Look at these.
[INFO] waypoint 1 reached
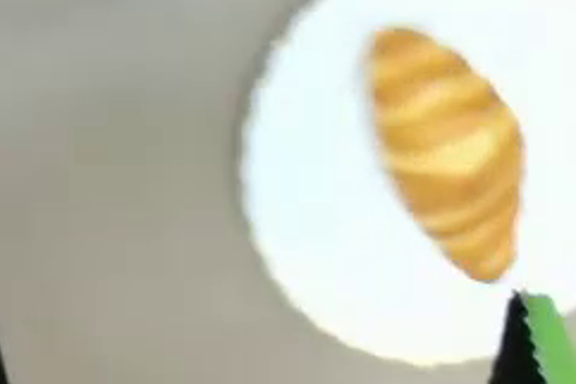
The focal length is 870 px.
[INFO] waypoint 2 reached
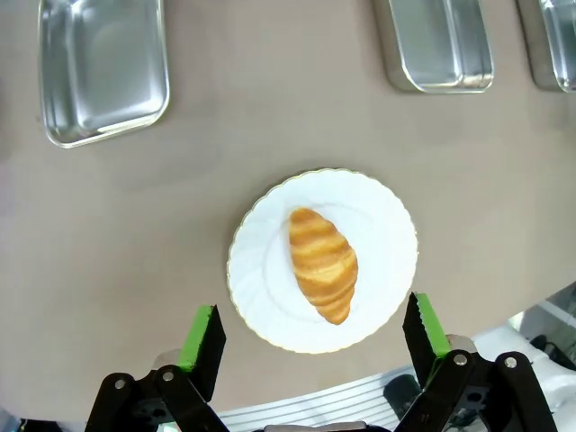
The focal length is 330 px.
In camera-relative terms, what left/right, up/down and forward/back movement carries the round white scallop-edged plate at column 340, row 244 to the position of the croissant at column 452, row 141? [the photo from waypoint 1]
46 millimeters to the right, 54 millimeters up and 41 millimeters back.
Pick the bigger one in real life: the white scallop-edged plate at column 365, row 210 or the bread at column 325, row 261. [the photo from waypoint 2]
The white scallop-edged plate.
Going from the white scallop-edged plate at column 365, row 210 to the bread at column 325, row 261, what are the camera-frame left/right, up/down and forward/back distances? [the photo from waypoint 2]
47 millimeters to the left, 52 millimeters down and 28 millimeters back.
